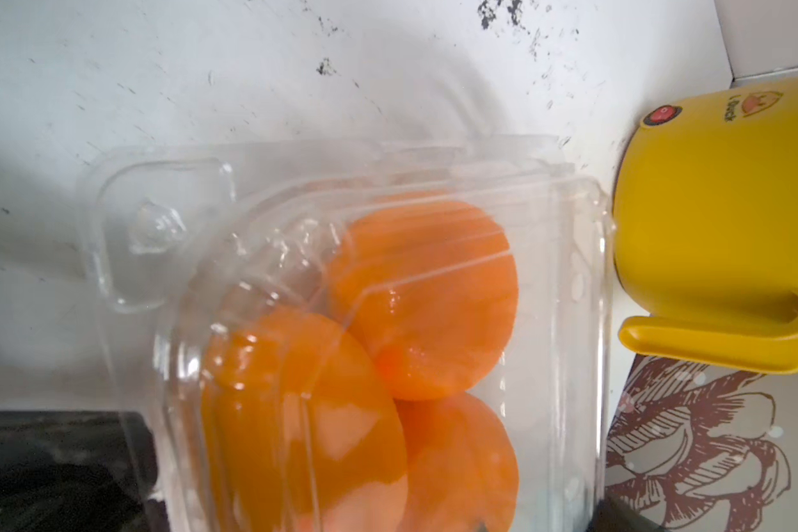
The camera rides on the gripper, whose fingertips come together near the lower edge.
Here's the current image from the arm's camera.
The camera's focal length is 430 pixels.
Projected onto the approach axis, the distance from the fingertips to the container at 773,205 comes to 0.16 meters.
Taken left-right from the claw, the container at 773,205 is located 0.21 meters to the right.
